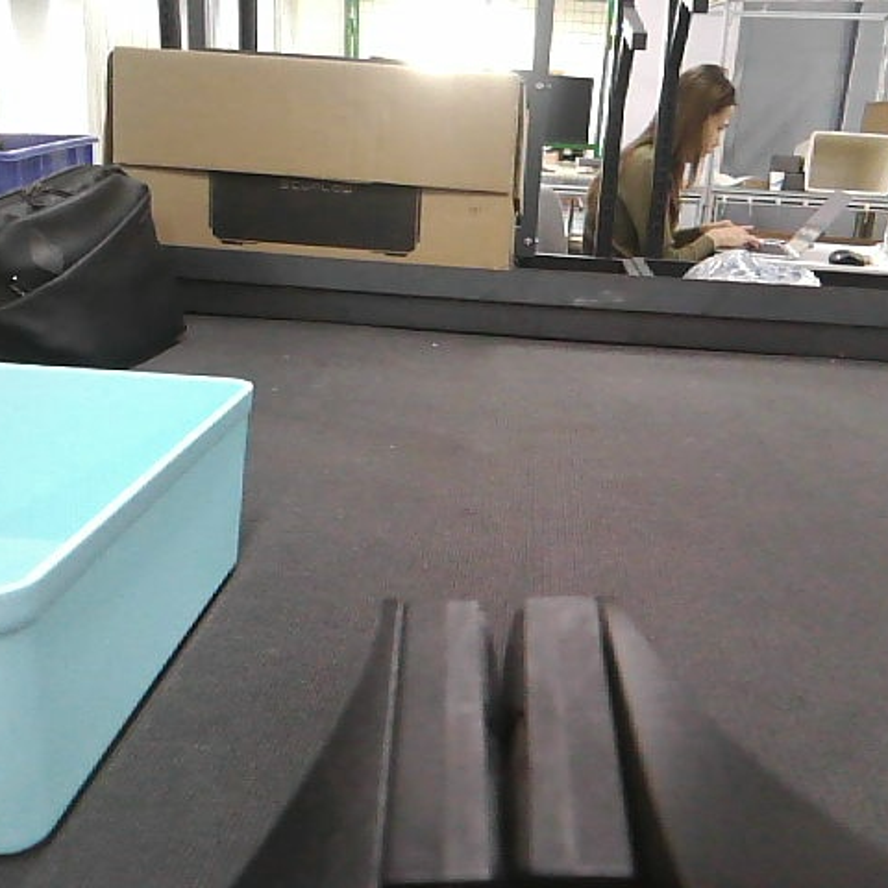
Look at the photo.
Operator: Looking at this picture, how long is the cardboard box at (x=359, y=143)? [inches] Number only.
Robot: 18.4
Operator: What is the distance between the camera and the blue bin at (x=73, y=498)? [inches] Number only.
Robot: 19.5
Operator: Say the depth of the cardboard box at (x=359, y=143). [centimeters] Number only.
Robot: 105.2
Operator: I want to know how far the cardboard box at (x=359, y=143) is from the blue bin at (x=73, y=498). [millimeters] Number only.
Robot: 666
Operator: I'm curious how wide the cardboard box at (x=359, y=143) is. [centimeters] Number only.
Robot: 22.3
